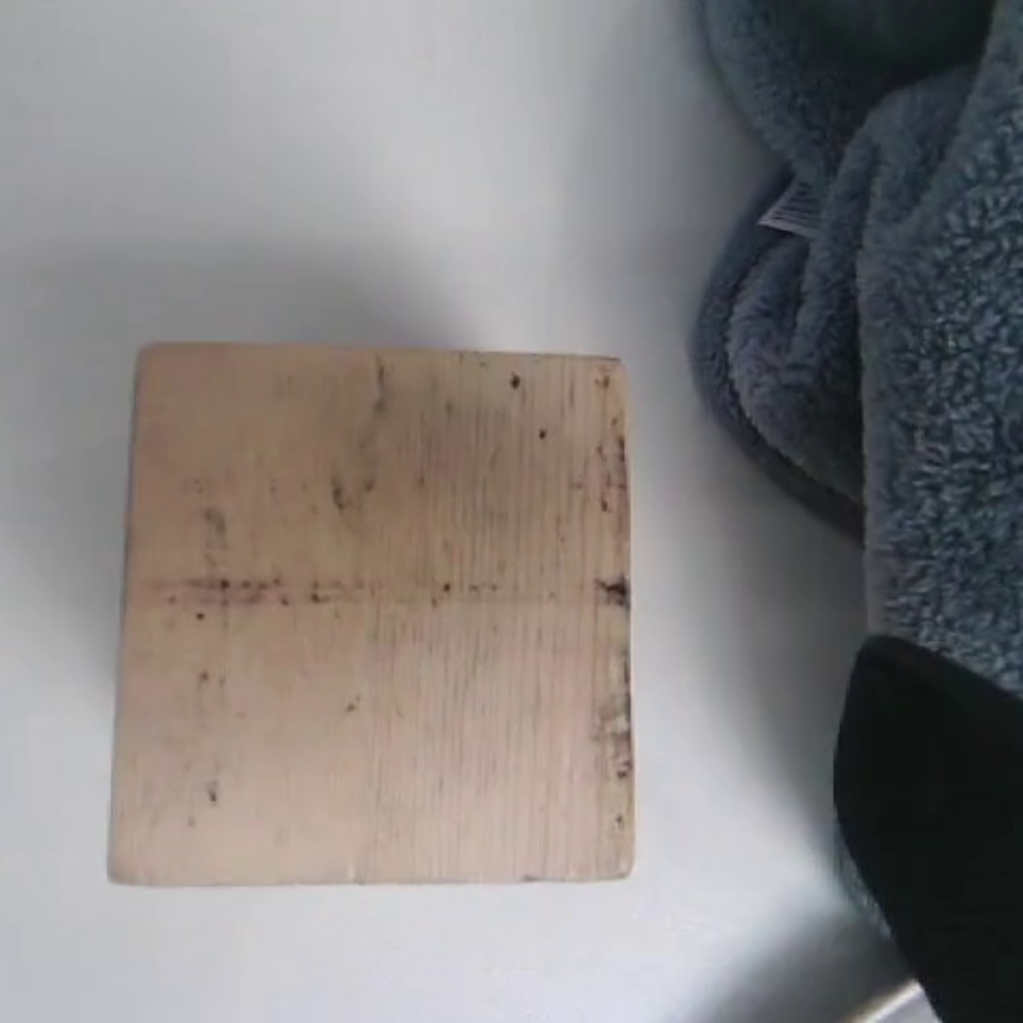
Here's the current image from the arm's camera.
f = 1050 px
<question>What's the grasp width for the cube? Give it in mm.</question>
<answer>Approximately 76 millimetres.</answer>
<question>I need the actual distance from the grey towel @ x=938, y=382 to the cube @ x=374, y=614, not the on-screen one. Give it in mm.</question>
<answer>Approximately 99 millimetres.</answer>
